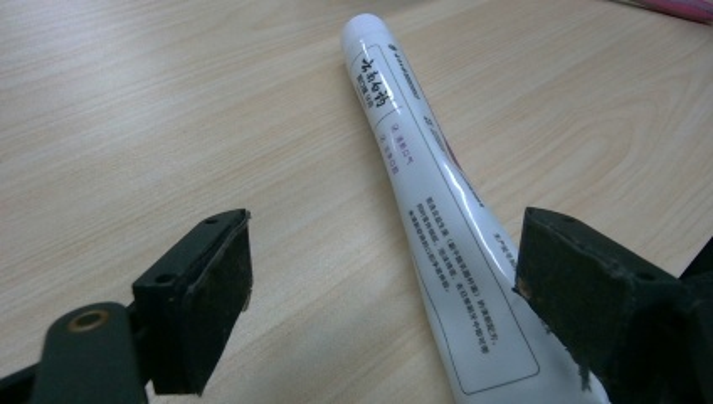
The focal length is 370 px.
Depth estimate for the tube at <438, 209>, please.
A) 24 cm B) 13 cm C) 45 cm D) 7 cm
B
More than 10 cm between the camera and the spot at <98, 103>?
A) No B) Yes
B
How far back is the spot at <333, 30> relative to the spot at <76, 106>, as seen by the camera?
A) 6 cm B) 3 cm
A
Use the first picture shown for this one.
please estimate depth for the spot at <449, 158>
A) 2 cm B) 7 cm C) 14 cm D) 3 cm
C
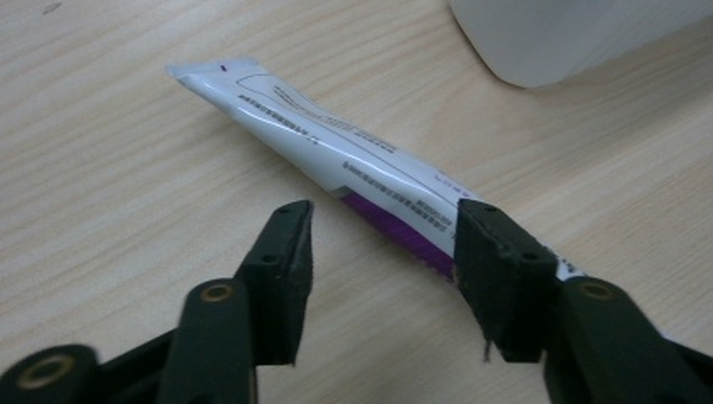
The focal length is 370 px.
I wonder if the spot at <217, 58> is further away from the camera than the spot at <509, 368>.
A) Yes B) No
A
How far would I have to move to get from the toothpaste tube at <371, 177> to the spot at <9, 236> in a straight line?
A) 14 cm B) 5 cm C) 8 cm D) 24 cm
A
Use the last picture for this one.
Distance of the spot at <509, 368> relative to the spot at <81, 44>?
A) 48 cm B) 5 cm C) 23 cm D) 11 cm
C
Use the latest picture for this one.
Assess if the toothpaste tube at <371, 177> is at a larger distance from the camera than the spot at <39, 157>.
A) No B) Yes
A
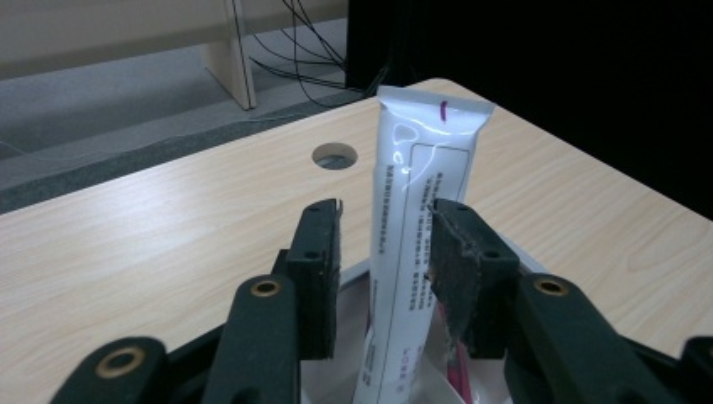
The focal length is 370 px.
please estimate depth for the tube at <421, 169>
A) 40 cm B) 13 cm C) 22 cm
B
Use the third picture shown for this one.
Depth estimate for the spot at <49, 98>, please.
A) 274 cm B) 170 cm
B
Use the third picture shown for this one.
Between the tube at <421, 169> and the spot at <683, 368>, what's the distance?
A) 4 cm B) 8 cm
B
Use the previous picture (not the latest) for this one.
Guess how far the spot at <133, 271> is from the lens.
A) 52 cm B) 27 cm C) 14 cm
C
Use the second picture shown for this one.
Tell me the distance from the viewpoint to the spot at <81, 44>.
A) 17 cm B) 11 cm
A
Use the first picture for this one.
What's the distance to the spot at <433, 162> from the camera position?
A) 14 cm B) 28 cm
A
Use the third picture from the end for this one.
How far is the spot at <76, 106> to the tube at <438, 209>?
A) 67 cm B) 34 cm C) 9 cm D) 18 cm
D
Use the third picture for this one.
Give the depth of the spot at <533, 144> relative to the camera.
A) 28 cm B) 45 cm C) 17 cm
B
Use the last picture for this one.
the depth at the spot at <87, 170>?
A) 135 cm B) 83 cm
A
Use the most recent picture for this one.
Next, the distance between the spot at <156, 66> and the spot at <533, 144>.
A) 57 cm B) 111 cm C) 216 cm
C
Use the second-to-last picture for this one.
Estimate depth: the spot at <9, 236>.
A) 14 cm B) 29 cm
A
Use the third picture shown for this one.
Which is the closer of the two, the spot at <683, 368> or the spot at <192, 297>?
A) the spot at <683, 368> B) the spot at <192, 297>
A
